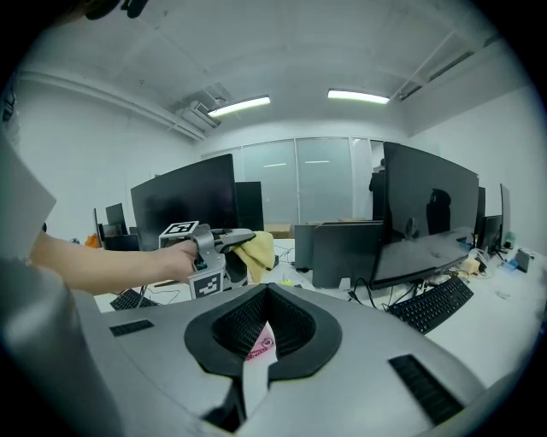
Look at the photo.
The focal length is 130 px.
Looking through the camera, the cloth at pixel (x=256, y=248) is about 28 cm away.
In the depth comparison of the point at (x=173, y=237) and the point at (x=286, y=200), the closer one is the point at (x=173, y=237).
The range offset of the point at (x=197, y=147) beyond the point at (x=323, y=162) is 40 cm.
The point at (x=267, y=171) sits 275 cm from the camera.
